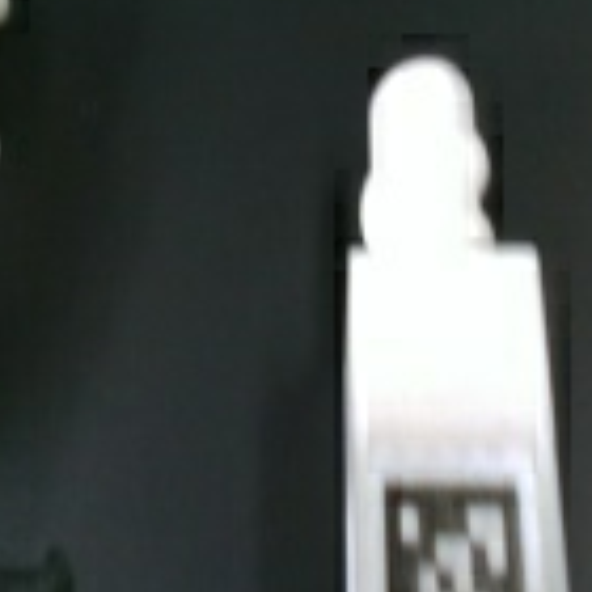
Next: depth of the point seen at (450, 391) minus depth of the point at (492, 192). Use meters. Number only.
-0.04
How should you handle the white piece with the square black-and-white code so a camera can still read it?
Keep the code uncovered and clean.
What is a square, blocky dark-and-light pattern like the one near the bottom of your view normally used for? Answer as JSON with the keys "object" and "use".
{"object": "square marker", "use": "letting a camera identify and locate what it is attached to"}
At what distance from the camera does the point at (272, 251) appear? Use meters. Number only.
0.14
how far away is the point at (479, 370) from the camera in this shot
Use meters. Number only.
0.10
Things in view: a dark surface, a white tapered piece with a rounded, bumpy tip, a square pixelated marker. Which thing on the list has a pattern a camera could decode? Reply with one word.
Marker
